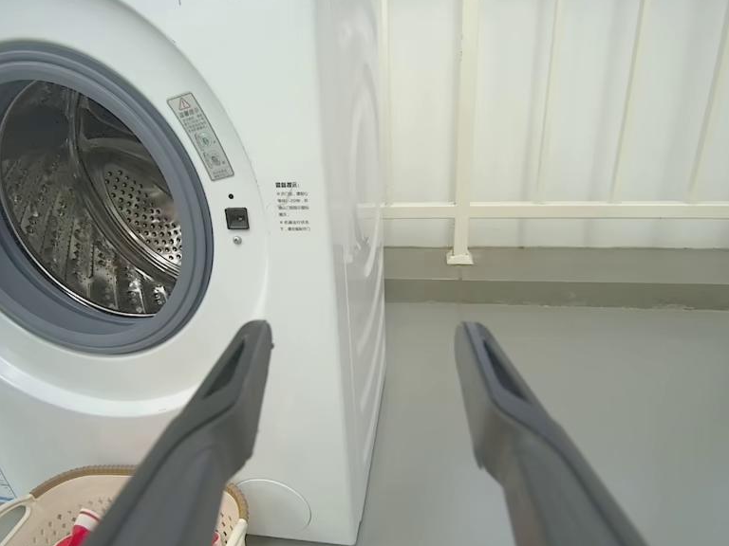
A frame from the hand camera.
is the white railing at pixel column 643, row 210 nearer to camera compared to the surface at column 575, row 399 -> no
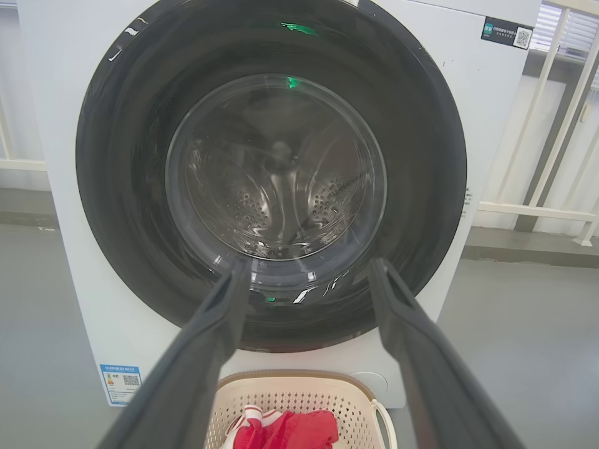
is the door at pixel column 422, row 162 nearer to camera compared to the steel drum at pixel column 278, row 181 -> yes
